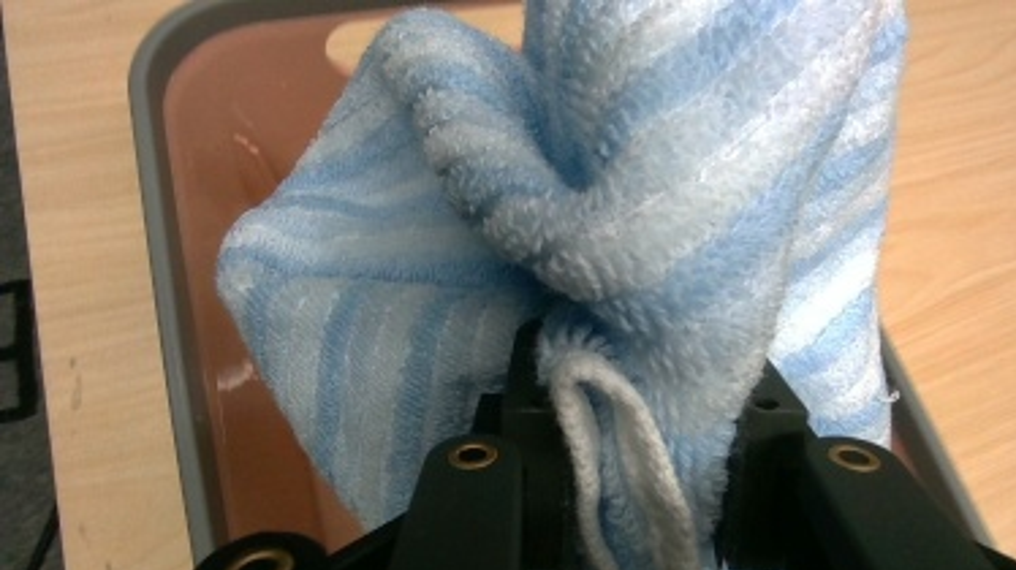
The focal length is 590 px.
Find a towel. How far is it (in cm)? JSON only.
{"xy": [599, 232], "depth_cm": 7.3}
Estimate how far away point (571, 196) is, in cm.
7.8
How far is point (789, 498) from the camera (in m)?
0.077
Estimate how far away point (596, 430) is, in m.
0.080
